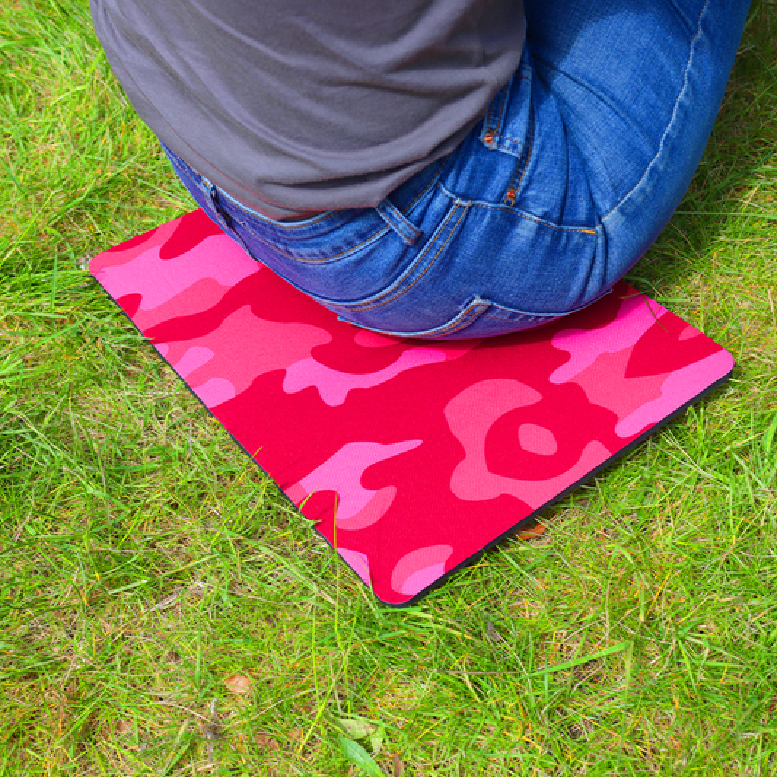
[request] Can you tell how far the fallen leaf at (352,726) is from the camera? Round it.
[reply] 25 inches
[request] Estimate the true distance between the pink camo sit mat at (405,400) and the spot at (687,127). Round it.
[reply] 10 inches
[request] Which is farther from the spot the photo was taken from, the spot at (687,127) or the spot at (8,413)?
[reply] the spot at (8,413)
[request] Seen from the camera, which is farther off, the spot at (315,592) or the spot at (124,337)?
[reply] the spot at (124,337)
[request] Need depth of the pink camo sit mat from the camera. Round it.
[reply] 30 inches
